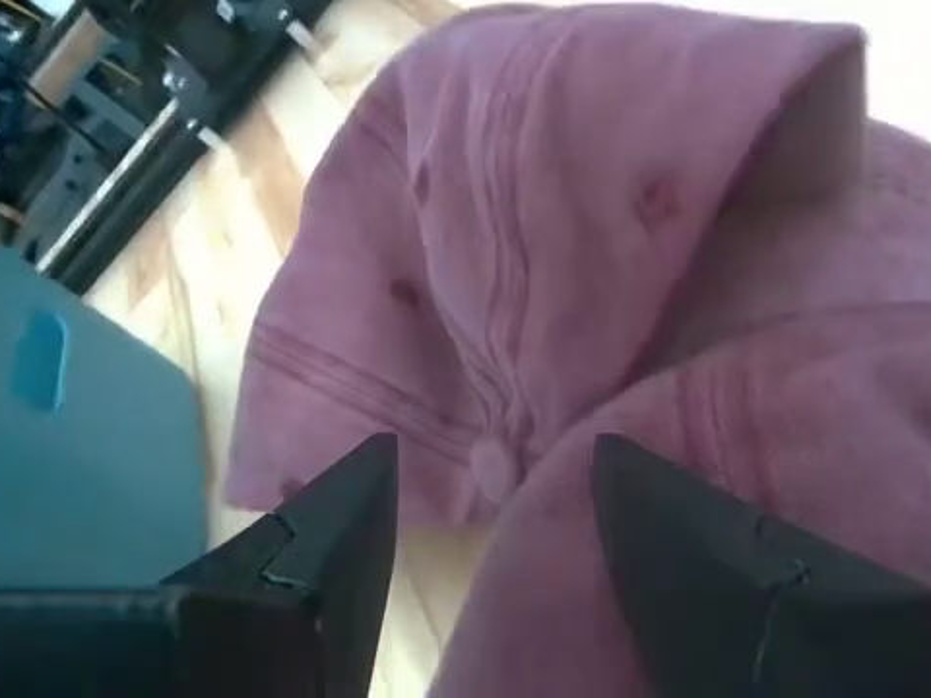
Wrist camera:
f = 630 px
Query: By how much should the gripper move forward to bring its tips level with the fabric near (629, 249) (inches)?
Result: 0.8 inches
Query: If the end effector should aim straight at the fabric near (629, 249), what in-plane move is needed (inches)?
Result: right by 1.0 inches; up by 1.3 inches
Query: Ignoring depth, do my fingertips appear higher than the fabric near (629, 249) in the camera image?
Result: no
